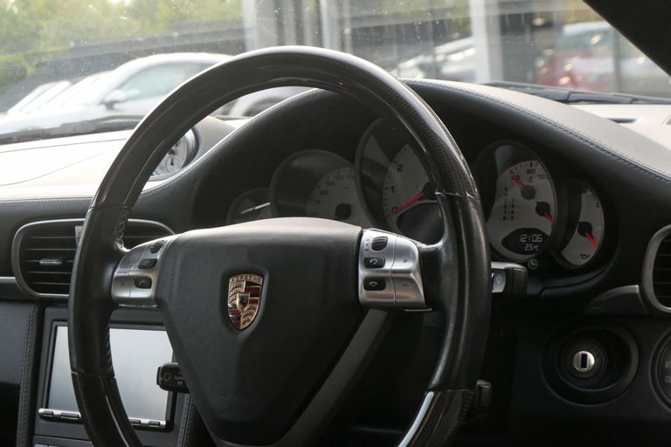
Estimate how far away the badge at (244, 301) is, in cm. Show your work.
Edges: (247, 273), (239, 330)
Physical size ~ 4.1 cm
Size in pixels = sqrt((247 - 239)**2 + (330 - 273)**2) = 58 px
Focal length ~ 1390 px
Depth = focal length * physical size / size in pixels = 1390 * 4.1 / 58 = 98.3 cm
